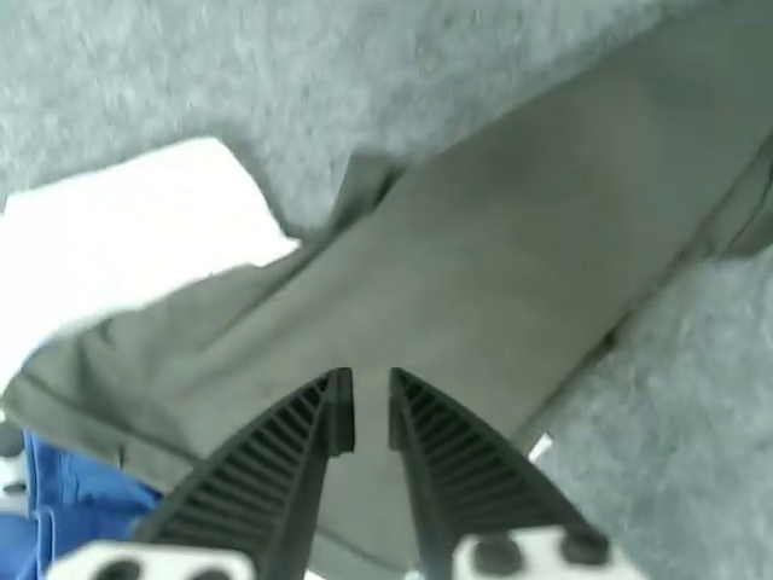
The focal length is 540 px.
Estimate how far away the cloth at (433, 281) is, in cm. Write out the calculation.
Actual size ~ 14.5 cm
Edges: (362, 161), (523, 433)
Size in pixels = sqrt((523 - 362)**2 + (433 - 161)**2) = 316 px
Depth = focal length * actual size / size in pixels = 540 * 14.5 / 316 = 24.8 cm
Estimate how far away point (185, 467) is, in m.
0.255
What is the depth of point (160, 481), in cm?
25.4
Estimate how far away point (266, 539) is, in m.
0.080
